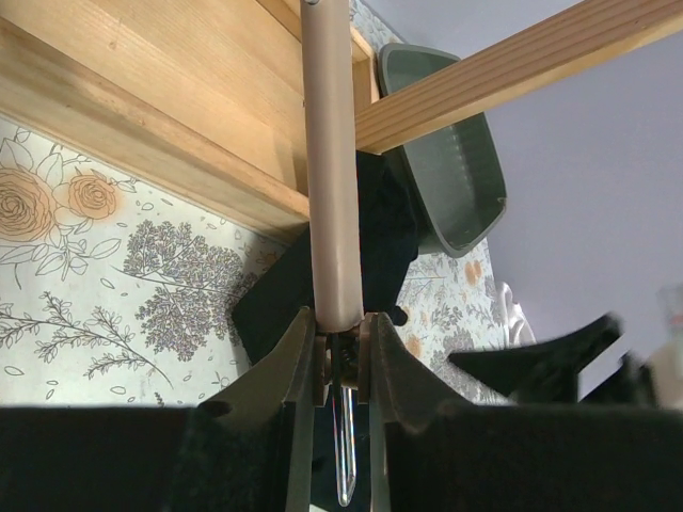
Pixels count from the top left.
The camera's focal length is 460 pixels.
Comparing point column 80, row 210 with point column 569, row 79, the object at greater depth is point column 569, row 79.
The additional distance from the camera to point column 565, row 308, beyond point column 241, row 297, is 0.459m.
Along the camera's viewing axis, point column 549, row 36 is 0.331m out.
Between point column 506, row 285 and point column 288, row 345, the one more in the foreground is point column 288, row 345.
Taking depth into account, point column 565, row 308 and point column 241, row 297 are 0.657m apart.
